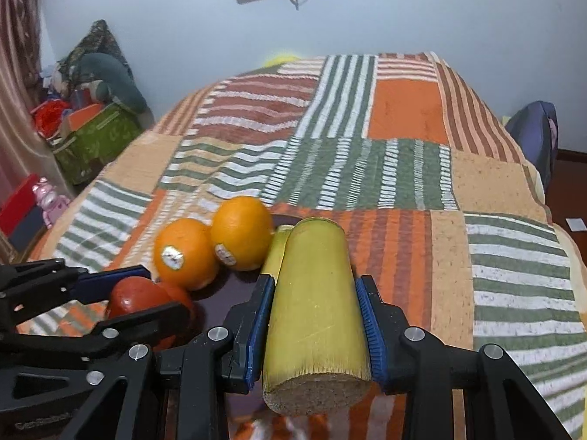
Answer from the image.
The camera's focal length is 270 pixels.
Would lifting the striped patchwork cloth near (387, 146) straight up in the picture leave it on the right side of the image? yes
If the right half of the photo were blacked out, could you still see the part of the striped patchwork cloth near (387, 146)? no
